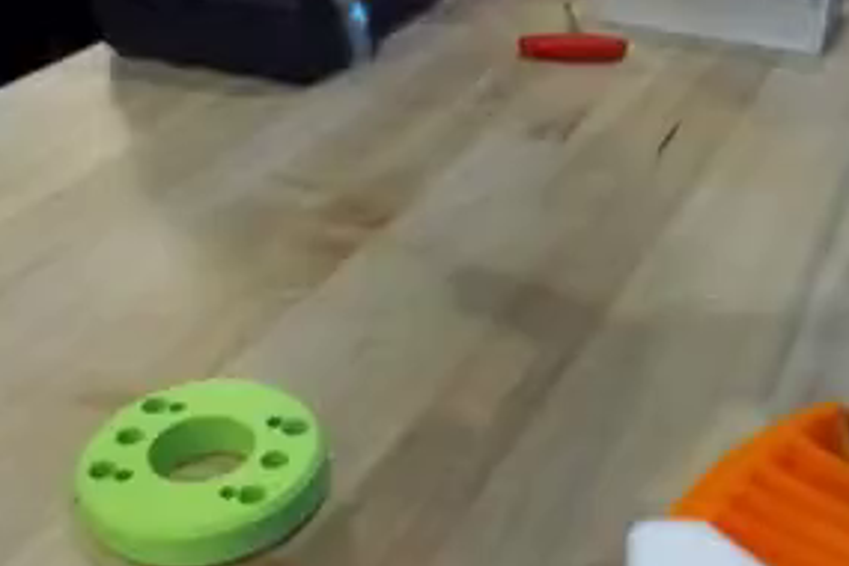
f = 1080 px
1. How far off is the lime-green round disc from whoever took this picture? Give it in cm. Use a full sentence.
The lime-green round disc sits 37.3 cm from the camera.
2. To grasp the lime-green round disc, what opening width is needed? Give it in cm. Use a full sentence.
From the image, the width of the lime-green round disc is estimated at 8.5 cm.
